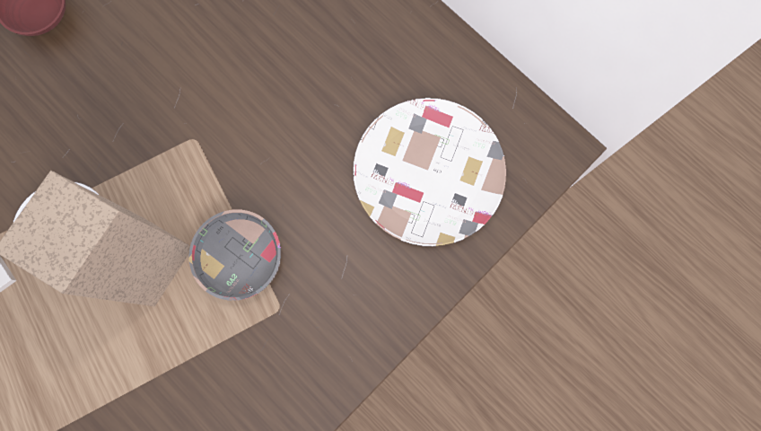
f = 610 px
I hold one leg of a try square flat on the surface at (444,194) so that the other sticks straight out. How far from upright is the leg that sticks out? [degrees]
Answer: about 0°
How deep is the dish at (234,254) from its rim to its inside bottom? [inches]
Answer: about 0.8 in
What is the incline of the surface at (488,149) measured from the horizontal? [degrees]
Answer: about 25°
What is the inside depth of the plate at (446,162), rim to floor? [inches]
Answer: about 0.6 in
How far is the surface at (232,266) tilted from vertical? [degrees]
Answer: about 90°
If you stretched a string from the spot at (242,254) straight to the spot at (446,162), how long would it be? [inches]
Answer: about 11.4 in
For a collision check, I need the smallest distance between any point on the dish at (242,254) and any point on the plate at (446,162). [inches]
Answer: about 4.4 in
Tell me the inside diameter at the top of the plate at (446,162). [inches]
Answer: about 7.6 in
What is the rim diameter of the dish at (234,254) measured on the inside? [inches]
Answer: about 4.2 in
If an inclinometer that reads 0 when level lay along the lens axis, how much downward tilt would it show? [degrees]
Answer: about 79°
